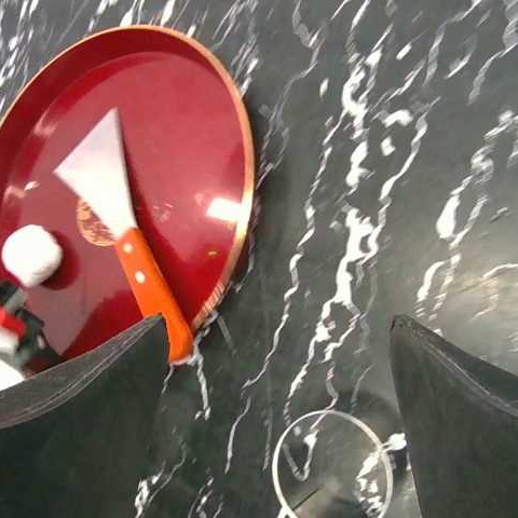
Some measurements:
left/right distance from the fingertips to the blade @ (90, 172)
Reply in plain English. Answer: For the fingers to line up with the blade @ (90, 172), the hand should shift 15.7 centimetres to the left.
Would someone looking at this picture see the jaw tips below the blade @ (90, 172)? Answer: Yes.
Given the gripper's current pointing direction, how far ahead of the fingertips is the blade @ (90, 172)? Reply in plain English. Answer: Moving straight along its axis, the tool tip reaches the level of the blade @ (90, 172) after 24.1 centimetres.
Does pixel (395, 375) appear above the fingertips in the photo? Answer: No.
